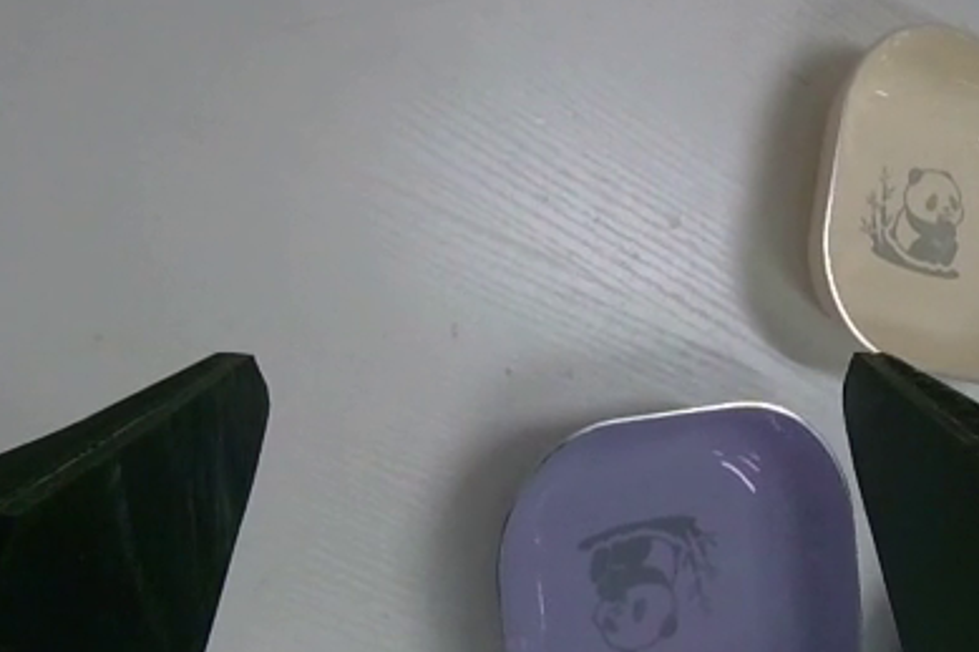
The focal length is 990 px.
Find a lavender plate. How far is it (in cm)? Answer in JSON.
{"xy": [678, 585], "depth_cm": 38.3}
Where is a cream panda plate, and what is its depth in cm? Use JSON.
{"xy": [952, 240], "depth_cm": 44.7}
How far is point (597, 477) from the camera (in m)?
0.372
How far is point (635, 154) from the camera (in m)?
0.388
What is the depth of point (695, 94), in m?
0.400
